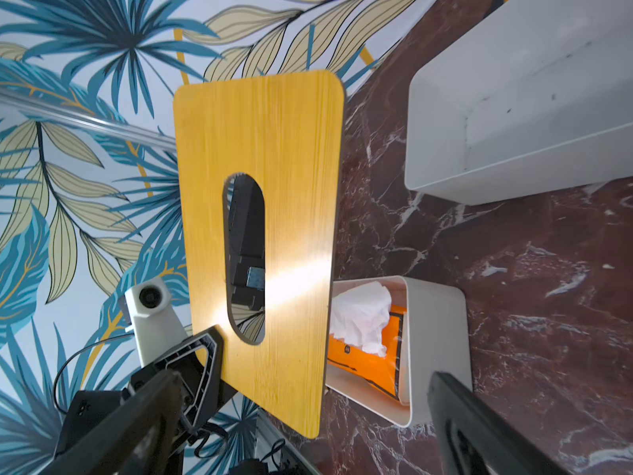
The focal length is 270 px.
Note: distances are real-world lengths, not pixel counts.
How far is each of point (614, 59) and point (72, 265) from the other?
0.989 metres

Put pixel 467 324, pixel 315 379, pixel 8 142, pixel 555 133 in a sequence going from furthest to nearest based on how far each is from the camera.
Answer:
1. pixel 8 142
2. pixel 467 324
3. pixel 555 133
4. pixel 315 379

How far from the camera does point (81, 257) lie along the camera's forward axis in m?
0.661

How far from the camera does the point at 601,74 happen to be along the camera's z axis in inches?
9.52

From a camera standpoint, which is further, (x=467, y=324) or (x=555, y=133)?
(x=467, y=324)

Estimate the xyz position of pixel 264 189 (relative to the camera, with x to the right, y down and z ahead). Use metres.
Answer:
(-0.030, -0.026, 0.150)

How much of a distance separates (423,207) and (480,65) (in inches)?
6.46

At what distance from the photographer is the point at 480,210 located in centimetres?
31.7

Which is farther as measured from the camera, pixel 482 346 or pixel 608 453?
pixel 482 346

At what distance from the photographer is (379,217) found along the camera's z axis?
46.5cm

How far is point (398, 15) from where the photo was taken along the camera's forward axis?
0.481 meters

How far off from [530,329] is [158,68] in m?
0.789

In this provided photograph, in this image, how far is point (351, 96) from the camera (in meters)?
0.632

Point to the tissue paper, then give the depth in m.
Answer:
(359,317), 0.332 m

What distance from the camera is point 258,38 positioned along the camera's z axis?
52.3 centimetres

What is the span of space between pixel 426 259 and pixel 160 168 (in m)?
0.807

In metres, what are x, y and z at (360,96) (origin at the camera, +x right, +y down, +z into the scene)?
(0.092, -0.284, 0.577)

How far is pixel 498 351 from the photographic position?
0.281 m
